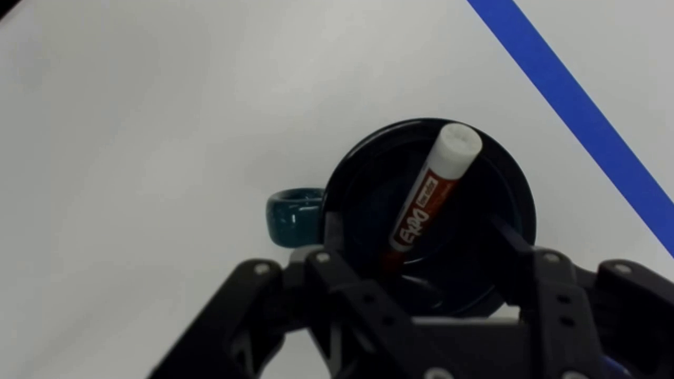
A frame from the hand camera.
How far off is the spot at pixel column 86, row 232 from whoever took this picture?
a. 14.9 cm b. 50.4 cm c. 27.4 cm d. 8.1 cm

c

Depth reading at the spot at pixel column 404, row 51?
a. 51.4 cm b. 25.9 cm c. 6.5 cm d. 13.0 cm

b

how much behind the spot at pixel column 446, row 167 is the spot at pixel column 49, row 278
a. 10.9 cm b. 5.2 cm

a

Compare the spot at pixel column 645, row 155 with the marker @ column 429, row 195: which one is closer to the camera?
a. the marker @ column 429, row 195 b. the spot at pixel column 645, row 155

a

